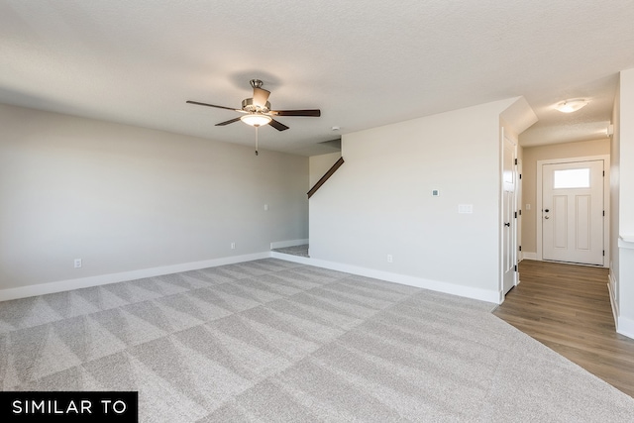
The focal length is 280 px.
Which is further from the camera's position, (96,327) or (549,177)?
(549,177)

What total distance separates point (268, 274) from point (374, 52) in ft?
12.5

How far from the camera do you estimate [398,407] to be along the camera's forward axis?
1728 millimetres

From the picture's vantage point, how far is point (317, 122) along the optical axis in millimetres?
4391

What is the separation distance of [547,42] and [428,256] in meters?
2.76

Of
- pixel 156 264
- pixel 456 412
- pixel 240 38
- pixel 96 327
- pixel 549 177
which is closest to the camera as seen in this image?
pixel 456 412

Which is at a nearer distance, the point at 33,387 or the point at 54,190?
the point at 33,387

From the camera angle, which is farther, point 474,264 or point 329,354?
point 474,264

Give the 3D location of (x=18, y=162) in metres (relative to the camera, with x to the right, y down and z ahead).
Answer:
(-3.90, -0.63, 3.71)

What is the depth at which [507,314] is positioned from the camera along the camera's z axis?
3.20m

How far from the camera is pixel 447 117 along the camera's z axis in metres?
3.92

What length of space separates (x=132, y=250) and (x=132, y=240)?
6.4 inches

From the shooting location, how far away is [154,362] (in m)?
2.22

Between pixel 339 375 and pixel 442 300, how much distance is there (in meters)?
2.16

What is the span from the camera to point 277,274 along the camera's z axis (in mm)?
4980

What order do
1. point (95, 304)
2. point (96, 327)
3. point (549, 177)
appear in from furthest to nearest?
1. point (549, 177)
2. point (95, 304)
3. point (96, 327)

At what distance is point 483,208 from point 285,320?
110 inches

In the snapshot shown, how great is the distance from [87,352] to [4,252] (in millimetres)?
2544

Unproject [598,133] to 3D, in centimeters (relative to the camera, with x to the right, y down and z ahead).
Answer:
(497, -138, 502)

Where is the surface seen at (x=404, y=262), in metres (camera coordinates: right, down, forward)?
(1.36, 0.78, 4.40)

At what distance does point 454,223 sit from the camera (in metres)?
3.90

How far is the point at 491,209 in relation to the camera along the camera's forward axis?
3566 millimetres

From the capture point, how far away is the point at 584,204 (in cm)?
555
